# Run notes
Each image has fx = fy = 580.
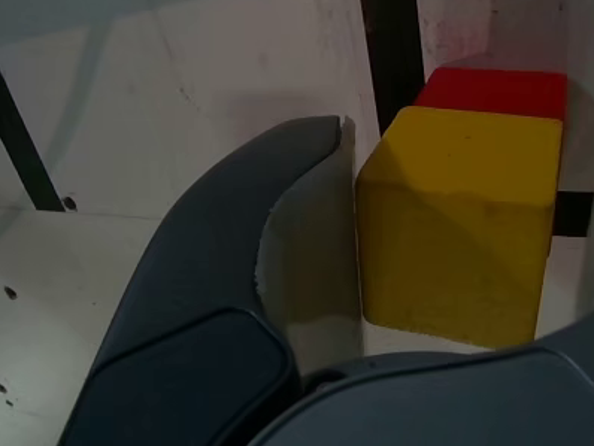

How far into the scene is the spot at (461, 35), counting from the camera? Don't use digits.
seventeen centimetres
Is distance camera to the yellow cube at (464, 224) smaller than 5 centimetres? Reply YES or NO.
NO
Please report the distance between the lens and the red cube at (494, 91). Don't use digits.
sixteen centimetres
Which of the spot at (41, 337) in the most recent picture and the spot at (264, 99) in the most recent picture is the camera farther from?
the spot at (41, 337) in the most recent picture
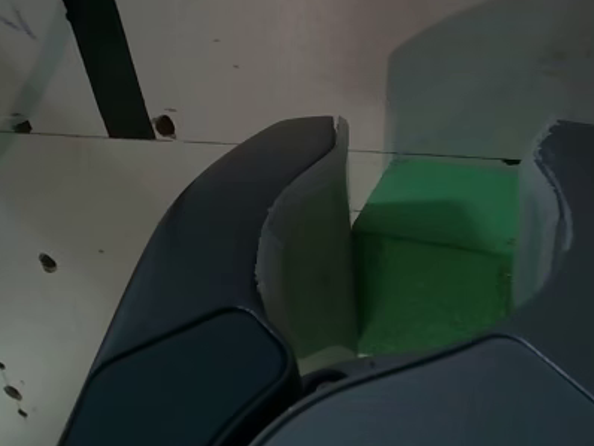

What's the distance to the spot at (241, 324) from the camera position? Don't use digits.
seven centimetres
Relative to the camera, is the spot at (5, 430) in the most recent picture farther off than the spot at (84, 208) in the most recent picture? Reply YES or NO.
YES
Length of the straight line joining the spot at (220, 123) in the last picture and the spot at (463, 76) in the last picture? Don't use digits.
eight centimetres
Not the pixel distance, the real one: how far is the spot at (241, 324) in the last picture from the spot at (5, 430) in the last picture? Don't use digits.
thirty-six centimetres
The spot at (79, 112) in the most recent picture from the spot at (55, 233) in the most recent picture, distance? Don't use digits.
six centimetres
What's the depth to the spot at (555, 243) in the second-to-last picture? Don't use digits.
twenty centimetres
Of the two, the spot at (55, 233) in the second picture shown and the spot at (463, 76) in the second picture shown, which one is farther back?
the spot at (55, 233) in the second picture shown
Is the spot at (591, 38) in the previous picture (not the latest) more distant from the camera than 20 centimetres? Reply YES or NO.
NO
